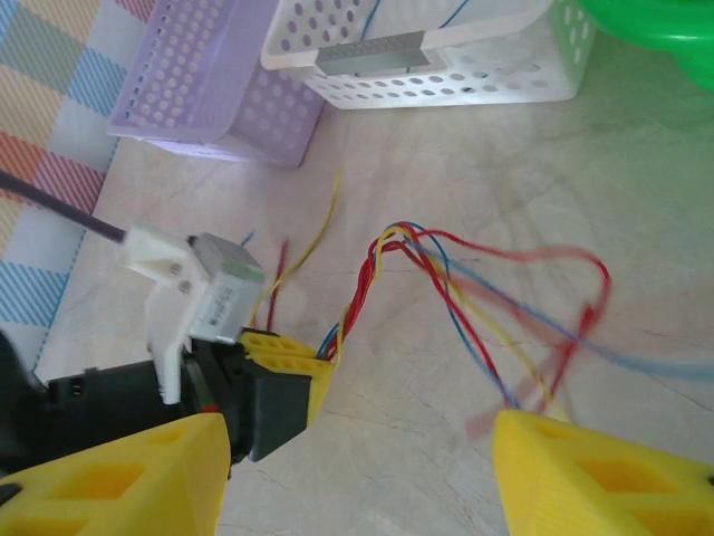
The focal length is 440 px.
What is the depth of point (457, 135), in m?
0.296
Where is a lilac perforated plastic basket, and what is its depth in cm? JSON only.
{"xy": [199, 95], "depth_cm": 53.7}
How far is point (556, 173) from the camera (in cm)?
24.9
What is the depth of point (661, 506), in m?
0.058
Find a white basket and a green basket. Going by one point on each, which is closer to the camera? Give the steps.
White basket: pixel (504, 50), depth ≈ 22.1 cm
Green basket: pixel (677, 27), depth ≈ 13.9 cm
Comparison: 13.9 < 22.1
Answer: green basket
